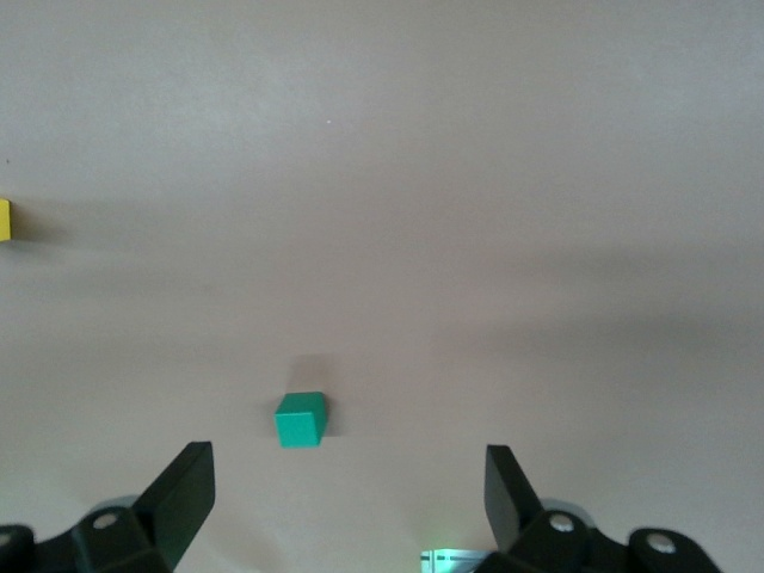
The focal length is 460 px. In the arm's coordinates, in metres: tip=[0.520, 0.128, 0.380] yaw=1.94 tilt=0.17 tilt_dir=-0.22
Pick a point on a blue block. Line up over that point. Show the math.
Blue block: at (301, 412)
Going straight down, the gripper lands at: (403, 255)
Gap right in the picture ~ -0.122 m
Gap up in the picture ~ -0.184 m
Picture right, in the arm's axes = (cos(yaw), sin(yaw)) = (cos(1.94), sin(1.94)) = (-0.361, 0.933)
Picture up, in the arm's axes = (-sin(yaw), cos(yaw)) = (-0.933, -0.361)
Move = gap right * picture right + gap up * picture up = -0.122 * (-0.361, 0.933) + (-0.184) * (-0.933, -0.361) = (0.216, -0.047) m
Goal = tip + move = (0.520, 0.128) + (0.216, -0.047) = (0.736, 0.081) m
Length of the move = sqrt(0.216**2 + (-0.047)**2) = 0.221 m
Already lined up (within 0.02 m)? 0.221 >= 0.02, so no
